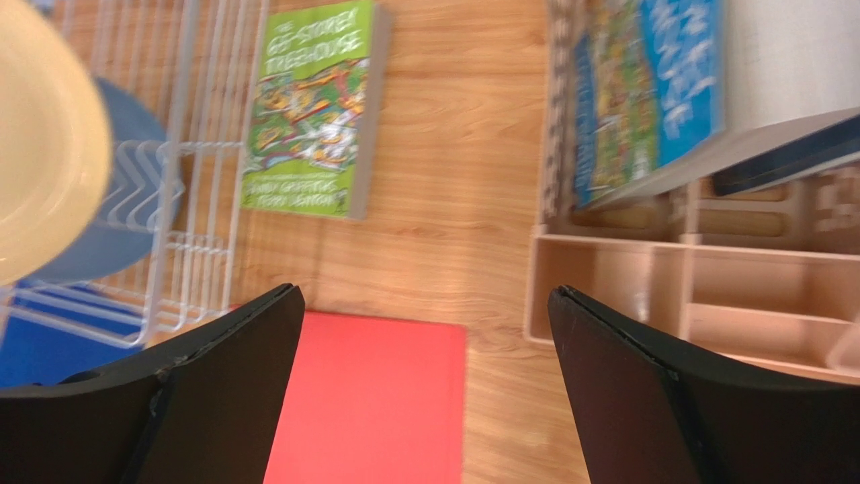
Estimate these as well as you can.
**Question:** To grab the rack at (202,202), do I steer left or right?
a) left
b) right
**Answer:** a

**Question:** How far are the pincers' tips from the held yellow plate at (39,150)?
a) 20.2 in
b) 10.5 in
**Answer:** b

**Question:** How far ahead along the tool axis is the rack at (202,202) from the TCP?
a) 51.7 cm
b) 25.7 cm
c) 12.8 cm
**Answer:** b

